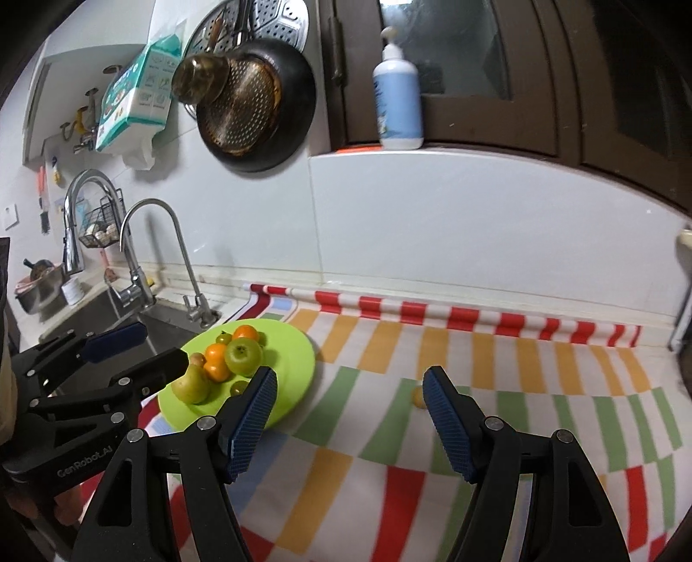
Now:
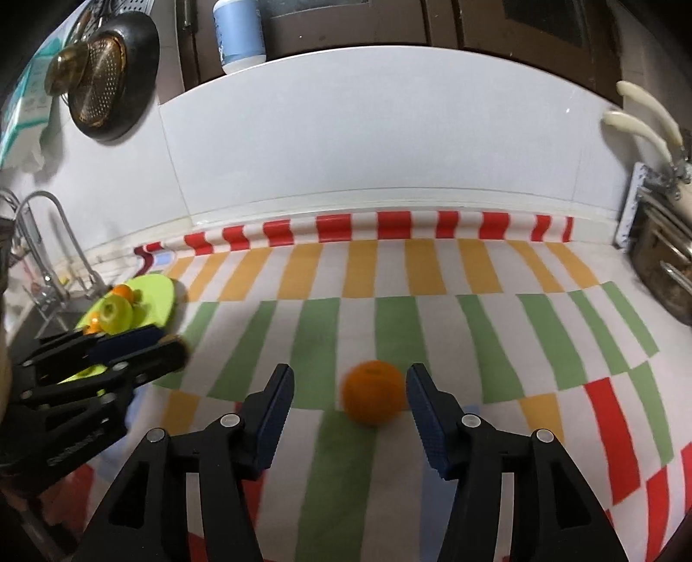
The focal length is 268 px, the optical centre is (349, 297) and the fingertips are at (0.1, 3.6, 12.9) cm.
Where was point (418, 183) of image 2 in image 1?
[534, 291]
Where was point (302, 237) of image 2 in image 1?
[433, 320]
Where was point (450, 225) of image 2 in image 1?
[551, 330]
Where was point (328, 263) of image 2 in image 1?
[456, 350]
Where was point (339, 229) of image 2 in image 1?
[465, 321]
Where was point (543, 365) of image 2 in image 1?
[602, 452]
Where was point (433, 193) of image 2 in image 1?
[543, 300]
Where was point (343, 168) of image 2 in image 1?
[478, 268]
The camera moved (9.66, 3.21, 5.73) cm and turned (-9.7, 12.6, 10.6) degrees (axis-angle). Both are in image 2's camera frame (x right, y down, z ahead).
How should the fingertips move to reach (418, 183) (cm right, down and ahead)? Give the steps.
Same point in image 1: (534, 291)
Lens distortion: too large to triangulate
Depth ≈ 30.6 cm
Right of the camera ≈ 8.7 cm
Down from the camera ≈ -14.3 cm
From the fingertips = (right, down, depth) − fingertips = (8.7, -14.3, 30.6) − (0.1, 3.6, 12.9) = (8.6, -17.9, 17.7) cm
Is that point where the fingertips would close? no
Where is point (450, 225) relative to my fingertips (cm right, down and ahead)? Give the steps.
Same point in image 1: (551, 330)
Lens distortion: too large to triangulate
Depth ≈ 31.2 cm
Right of the camera ≈ 12.7 cm
Down from the camera ≈ -9.1 cm
From the fingertips = (right, down, depth) − fingertips = (12.7, -9.1, 31.2) − (0.1, 3.6, 12.9) = (12.6, -12.7, 18.3) cm
Is that point where the fingertips would close? no
